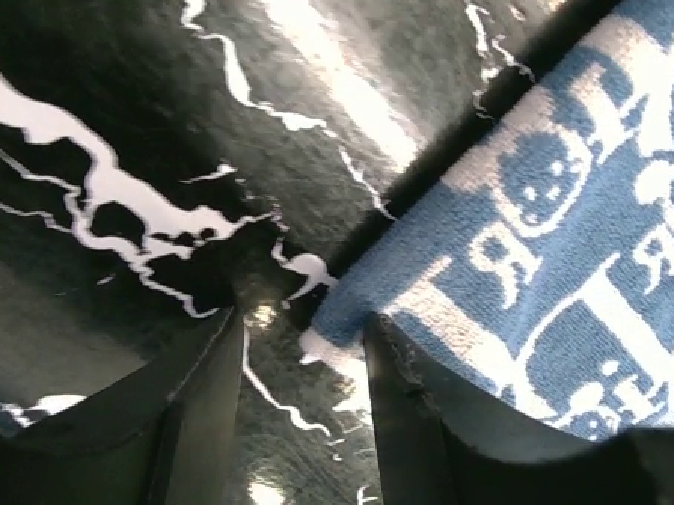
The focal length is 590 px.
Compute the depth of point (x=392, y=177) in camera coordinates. Close to 149 millimeters.
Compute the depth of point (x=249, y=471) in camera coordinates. Close to 177 millimeters.
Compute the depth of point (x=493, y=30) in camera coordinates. Close to 141 millimeters.
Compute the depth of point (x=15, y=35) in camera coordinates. Close to 107 millimeters.
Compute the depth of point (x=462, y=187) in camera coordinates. Close to 145 millimeters.
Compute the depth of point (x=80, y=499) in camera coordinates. Close to 50 millimeters.
